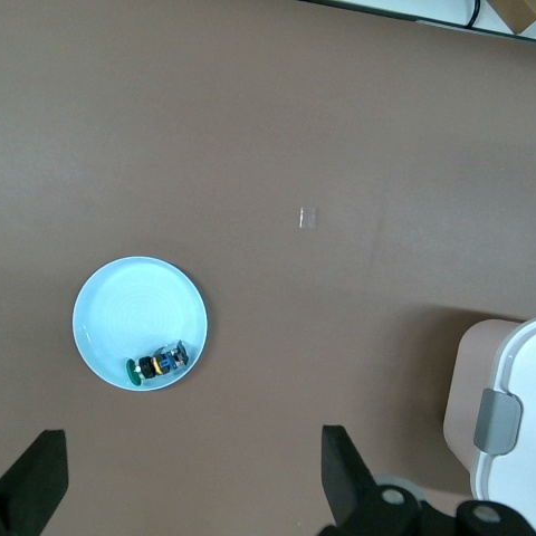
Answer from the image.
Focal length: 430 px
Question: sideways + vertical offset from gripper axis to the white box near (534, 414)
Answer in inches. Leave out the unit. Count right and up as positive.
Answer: [+12.9, -4.2]

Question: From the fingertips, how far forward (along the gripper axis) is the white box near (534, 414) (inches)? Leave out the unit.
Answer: 10.5

